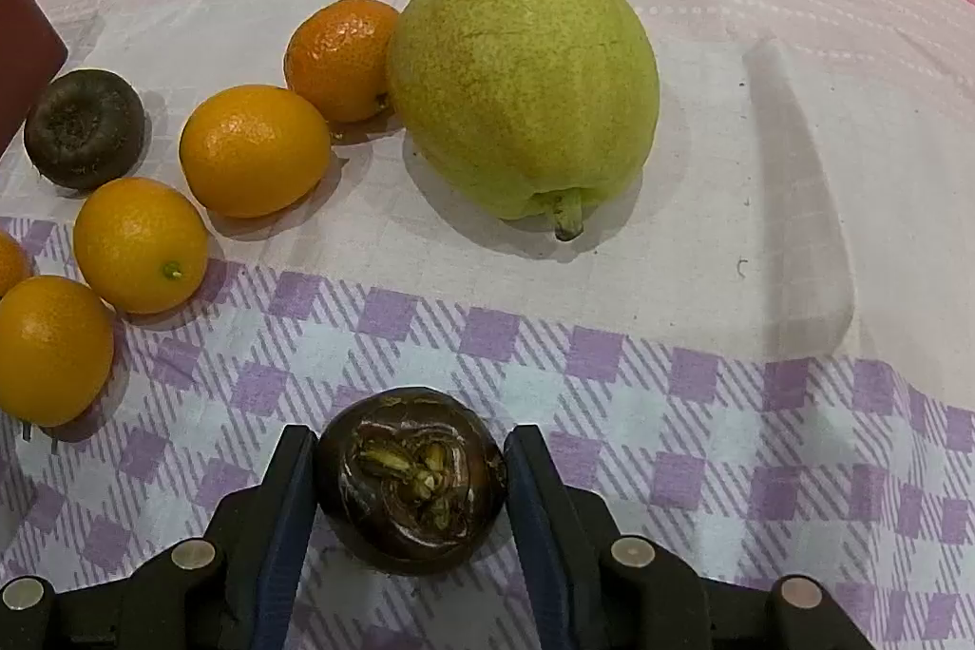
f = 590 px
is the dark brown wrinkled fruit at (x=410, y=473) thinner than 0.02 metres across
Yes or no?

No.

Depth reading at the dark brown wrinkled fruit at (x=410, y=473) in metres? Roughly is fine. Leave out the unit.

0.11

